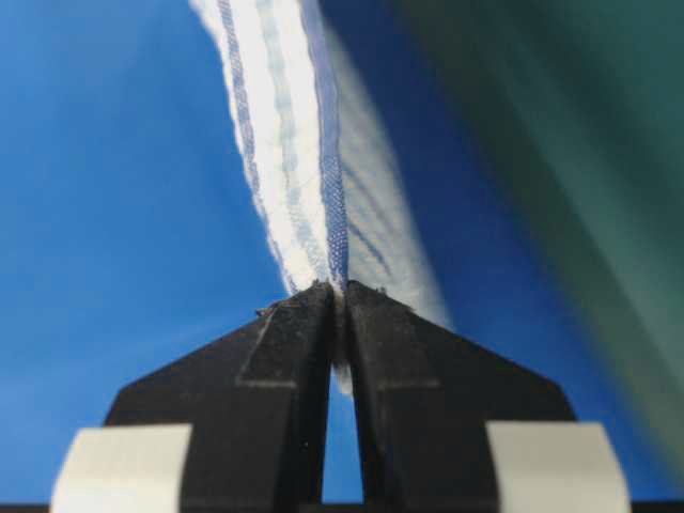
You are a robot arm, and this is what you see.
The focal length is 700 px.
Query: hey which is further back, the surface at x=141, y=105 or the surface at x=205, y=409
Result: The surface at x=141, y=105.
Query: Estimate depth: the surface at x=538, y=416.
Result: 8.0 cm.
Query: What depth does the camera see the surface at x=97, y=86 at?
Result: 42.6 cm.
